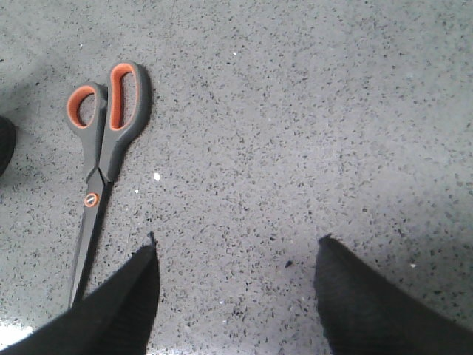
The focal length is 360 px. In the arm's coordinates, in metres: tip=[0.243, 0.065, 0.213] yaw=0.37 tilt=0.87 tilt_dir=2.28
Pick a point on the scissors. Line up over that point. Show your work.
Scissors: pixel (106, 137)
Where the gripper would land: (308, 297)
Offset right in the image ≈ -0.139 m
Offset up in the image ≈ 0.126 m
Image right, in the arm's axes = (cos(yaw), sin(yaw)) = (cos(0.37), sin(0.37)) = (0.932, 0.362)
Image up, in the arm's axes = (-sin(yaw), cos(yaw)) = (-0.362, 0.932)
Move = offset right * image right + offset up * image up = -0.139 * (0.932, 0.362) + 0.126 * (-0.362, 0.932) = (-0.175, 0.067) m
Target = tip + move = (0.243, 0.065) + (-0.175, 0.067) = (0.068, 0.132) m
Length of the move = sqrt((-0.175)^2 + 0.067^2) = 0.187 m
Lined up to begin with (within 0.02 m)? 0.187 >= 0.02, so no
